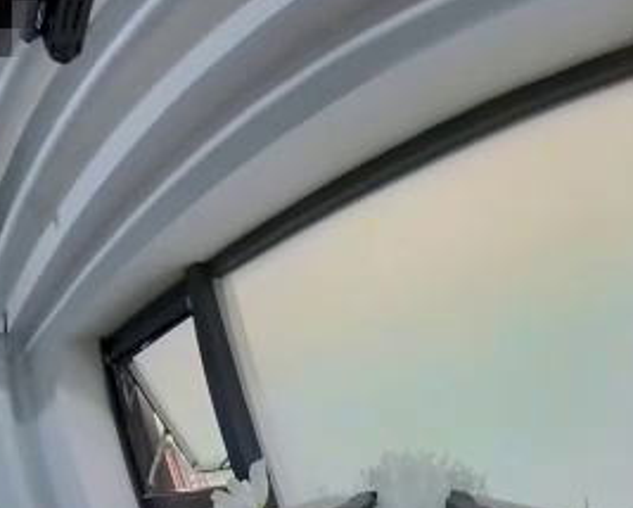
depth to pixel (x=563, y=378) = 69.3 centimeters
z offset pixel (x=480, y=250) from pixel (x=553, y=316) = 13.6 centimeters
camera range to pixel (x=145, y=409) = 172.4 centimeters
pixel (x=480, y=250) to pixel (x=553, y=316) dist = 25.8 centimeters
